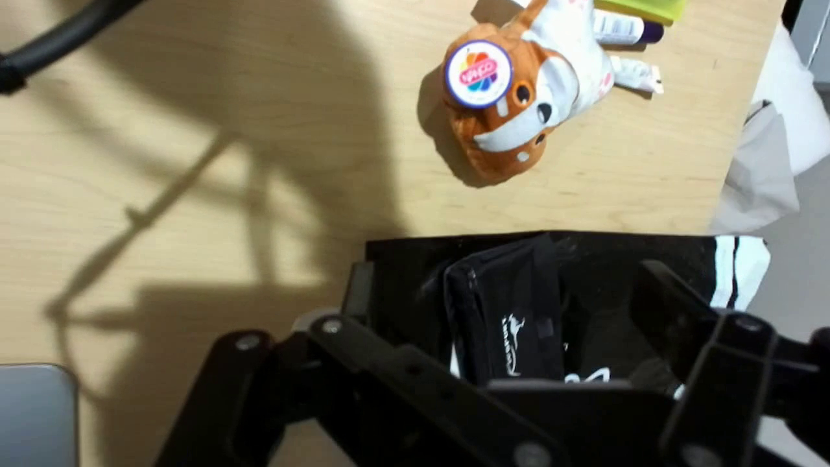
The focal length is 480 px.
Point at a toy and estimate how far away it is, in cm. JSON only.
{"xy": [564, 78], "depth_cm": 29.3}
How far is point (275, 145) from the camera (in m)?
0.307
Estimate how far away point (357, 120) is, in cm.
32.0
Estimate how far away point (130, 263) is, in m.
0.298
